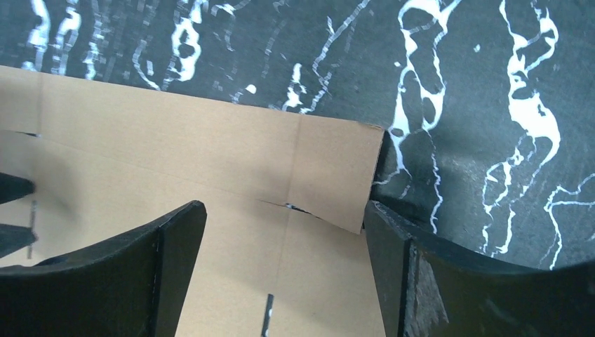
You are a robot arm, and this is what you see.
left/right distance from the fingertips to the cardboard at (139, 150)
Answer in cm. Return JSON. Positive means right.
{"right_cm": -11.5}

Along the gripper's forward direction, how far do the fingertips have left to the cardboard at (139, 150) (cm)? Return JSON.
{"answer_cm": 8.3}

